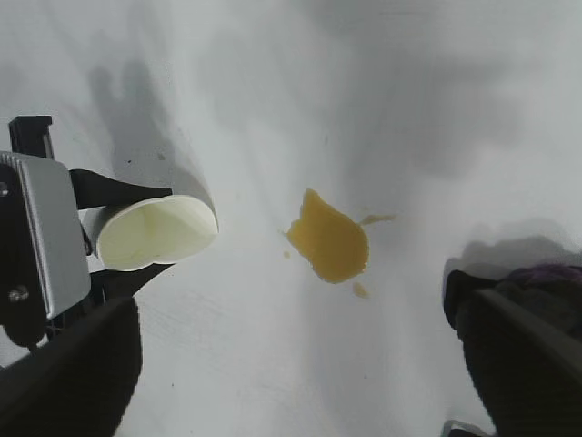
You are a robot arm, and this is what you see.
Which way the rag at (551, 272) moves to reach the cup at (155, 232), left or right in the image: left.
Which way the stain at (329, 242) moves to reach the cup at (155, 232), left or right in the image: left.
